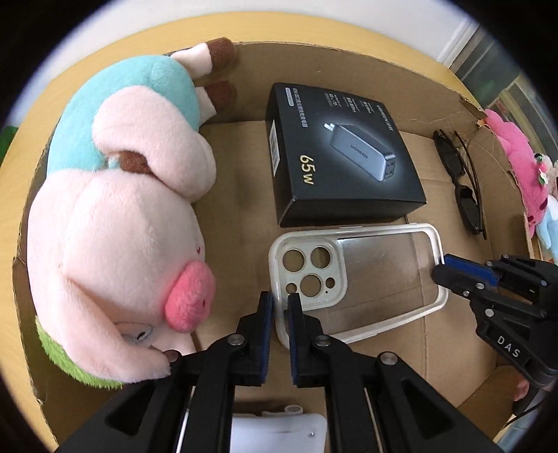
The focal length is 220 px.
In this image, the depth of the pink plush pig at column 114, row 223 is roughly 5.2 centimetres.
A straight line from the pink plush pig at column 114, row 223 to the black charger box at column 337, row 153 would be 11.8 centimetres long.
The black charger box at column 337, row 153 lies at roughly 11.9 centimetres from the camera.
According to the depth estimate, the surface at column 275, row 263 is 13.6 centimetres from the camera.
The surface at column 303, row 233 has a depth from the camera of 14.2 centimetres.
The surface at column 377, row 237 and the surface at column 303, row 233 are 6.3 centimetres apart.
